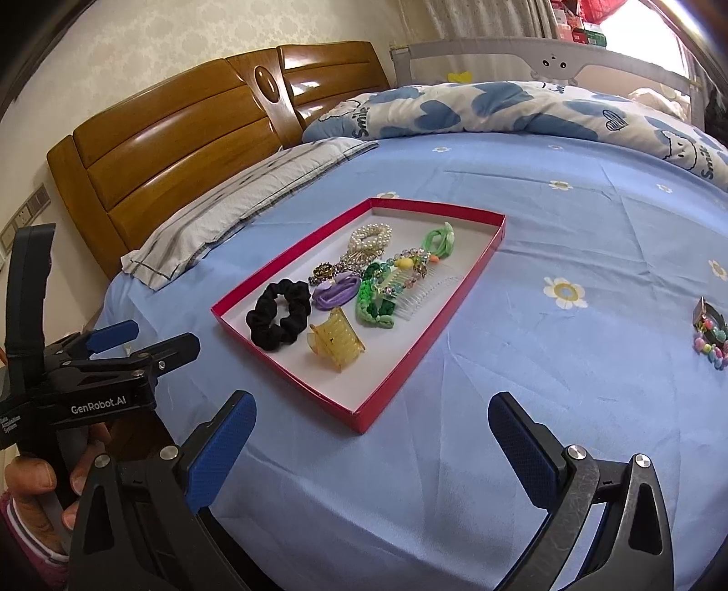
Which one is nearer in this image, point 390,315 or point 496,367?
point 496,367

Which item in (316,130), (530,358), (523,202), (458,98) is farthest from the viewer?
(316,130)

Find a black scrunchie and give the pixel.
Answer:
(278, 321)

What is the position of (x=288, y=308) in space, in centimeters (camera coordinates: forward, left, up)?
(26.3, 7.9, 0.4)

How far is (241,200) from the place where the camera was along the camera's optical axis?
0.55 metres

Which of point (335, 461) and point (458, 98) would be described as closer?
point (335, 461)

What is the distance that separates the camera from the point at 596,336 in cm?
17.4

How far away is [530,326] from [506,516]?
0.15m

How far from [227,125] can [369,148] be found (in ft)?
1.79

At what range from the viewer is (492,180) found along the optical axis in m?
0.43

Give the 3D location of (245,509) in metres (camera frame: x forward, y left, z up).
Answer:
(0.138, 0.083, -0.131)

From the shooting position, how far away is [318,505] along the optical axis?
13.5 cm

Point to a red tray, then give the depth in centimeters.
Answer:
(391,392), 18.0 centimeters

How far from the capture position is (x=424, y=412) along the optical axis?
0.17 meters

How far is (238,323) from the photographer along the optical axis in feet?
0.93

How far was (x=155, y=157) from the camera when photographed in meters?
0.60

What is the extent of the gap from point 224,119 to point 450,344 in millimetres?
1079

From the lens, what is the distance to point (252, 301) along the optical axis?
0.30 m

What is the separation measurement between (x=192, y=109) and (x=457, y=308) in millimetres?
1064
